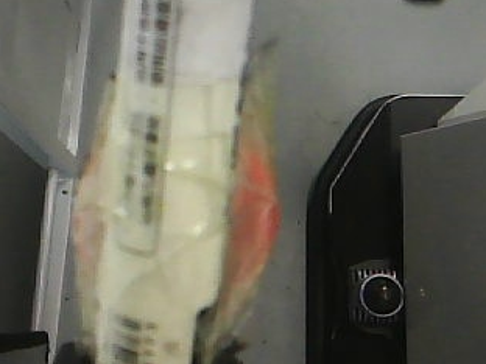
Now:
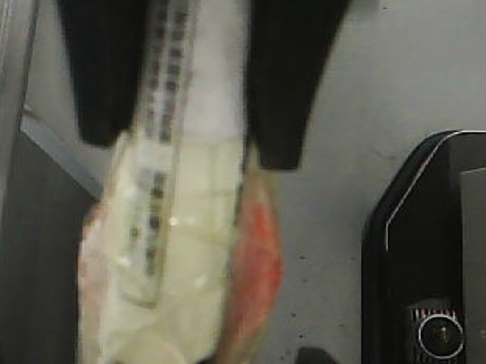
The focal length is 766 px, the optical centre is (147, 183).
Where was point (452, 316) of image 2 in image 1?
[392, 276]
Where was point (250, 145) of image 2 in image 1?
moved
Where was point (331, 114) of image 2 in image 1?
[276, 79]
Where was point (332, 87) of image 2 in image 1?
[278, 53]
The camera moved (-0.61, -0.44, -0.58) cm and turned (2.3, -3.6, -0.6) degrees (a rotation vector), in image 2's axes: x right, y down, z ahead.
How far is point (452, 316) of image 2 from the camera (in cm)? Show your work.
Match in image 1: (392, 276)
Lens distortion: small
With the camera's turn undone = (392, 276) rotated by (-2.3, 3.6, 0.6) degrees = (447, 313)
Disparity in x = 447 - 452 = -5 px, too small to triangulate
Estimated depth ≈ 80.8 cm
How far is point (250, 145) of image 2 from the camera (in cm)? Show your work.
Match in image 1: it moved, so can't triangulate
Estimated depth ≈ 8.8 cm
